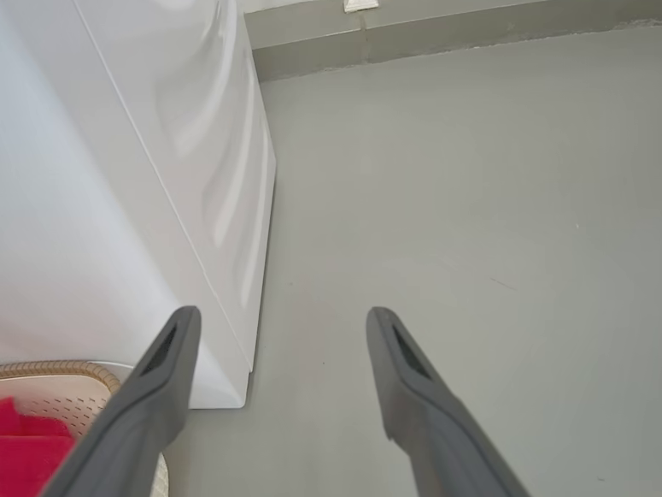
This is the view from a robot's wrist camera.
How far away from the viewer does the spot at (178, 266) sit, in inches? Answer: 11.4
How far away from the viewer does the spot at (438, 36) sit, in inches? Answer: 38.3
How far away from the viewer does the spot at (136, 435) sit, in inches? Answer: 2.5
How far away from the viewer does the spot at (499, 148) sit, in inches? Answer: 28.7
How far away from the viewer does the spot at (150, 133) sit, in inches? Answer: 10.4
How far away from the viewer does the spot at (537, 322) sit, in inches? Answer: 19.4
